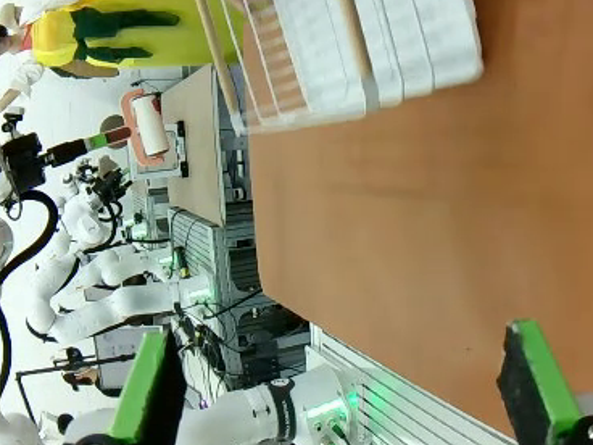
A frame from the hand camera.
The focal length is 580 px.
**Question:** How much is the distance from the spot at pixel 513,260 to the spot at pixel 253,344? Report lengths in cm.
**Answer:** 192.3 centimeters or so.

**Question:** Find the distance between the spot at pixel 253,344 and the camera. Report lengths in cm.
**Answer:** I'd say 236.5 centimeters.

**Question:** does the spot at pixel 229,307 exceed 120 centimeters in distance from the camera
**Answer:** yes

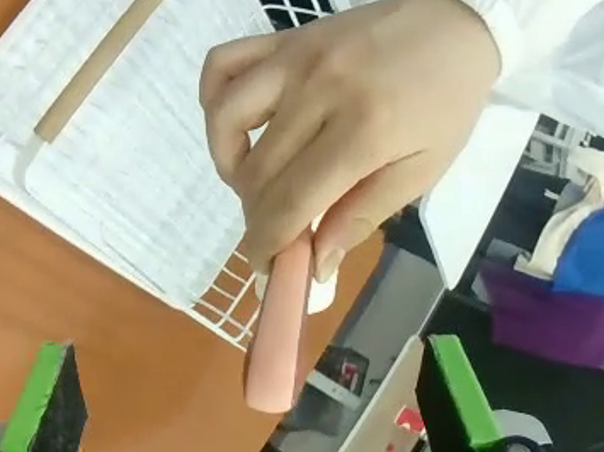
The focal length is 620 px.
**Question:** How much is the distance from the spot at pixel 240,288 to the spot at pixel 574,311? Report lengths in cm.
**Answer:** 235.2 centimeters or so.

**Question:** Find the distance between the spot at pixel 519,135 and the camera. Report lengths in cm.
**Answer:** I'd say 170.4 centimeters.

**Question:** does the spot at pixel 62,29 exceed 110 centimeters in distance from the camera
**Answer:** no

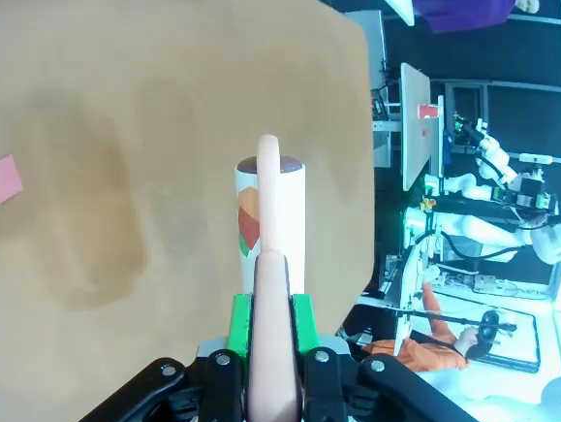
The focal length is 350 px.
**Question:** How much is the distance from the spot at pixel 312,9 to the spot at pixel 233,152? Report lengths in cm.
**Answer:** 29.3 centimeters or so.

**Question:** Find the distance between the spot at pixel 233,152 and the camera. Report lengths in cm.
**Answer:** I'd say 33.9 centimeters.

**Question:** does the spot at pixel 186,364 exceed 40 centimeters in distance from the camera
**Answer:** no

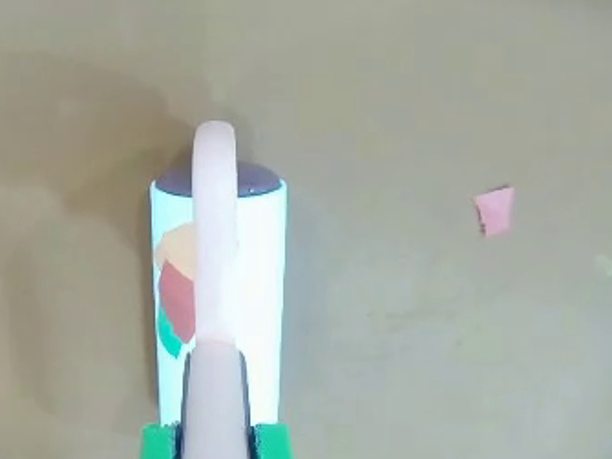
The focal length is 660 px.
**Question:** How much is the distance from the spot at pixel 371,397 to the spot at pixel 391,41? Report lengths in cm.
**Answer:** 16.5 centimeters or so.

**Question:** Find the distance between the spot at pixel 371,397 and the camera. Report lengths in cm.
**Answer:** I'd say 31.3 centimeters.

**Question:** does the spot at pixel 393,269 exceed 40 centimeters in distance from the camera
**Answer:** no

